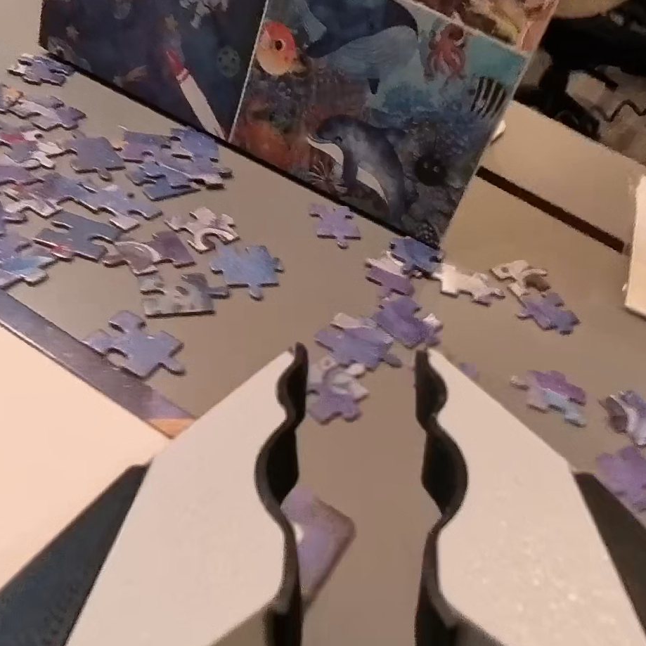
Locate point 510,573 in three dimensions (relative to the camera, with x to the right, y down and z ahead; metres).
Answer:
(0.025, 0.034, 0.069)

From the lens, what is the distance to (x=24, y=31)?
44.4 centimetres

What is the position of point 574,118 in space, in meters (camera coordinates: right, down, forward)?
(0.961, -0.730, 2.199)

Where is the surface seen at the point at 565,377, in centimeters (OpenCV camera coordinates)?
(13.3, 3.3, 29.5)

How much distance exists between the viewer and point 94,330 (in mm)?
257

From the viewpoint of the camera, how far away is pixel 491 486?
85 millimetres

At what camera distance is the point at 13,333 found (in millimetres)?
247

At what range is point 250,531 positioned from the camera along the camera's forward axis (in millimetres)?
79

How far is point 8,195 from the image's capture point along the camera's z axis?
312mm

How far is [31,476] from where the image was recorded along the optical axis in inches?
7.90

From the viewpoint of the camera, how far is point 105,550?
0.077 m

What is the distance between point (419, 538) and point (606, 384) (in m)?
0.158

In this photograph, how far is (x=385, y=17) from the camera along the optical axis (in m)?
0.338
